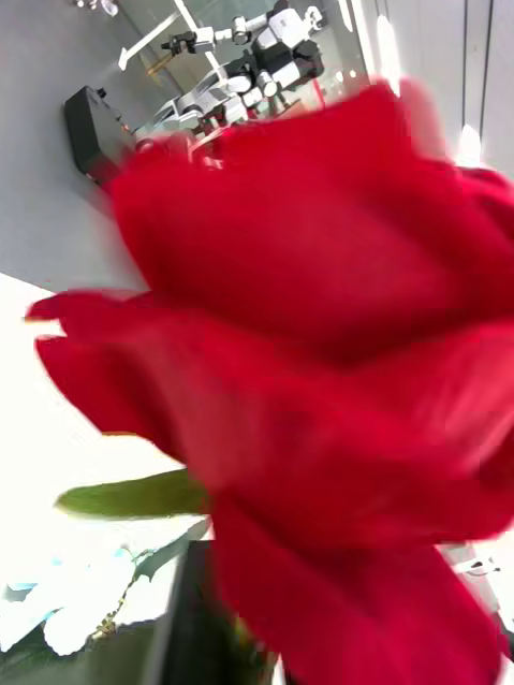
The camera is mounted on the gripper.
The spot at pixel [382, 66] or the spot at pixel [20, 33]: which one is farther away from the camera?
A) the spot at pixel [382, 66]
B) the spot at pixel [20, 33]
A) the spot at pixel [382, 66]
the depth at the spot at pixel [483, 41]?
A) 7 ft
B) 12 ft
B) 12 ft
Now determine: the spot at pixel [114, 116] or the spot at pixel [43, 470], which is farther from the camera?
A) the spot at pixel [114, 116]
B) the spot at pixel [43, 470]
A) the spot at pixel [114, 116]
